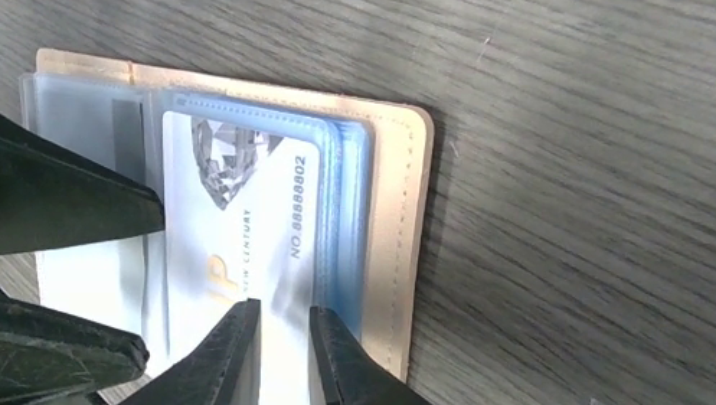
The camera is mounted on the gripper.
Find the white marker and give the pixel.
not found
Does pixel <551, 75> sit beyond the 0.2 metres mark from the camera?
no
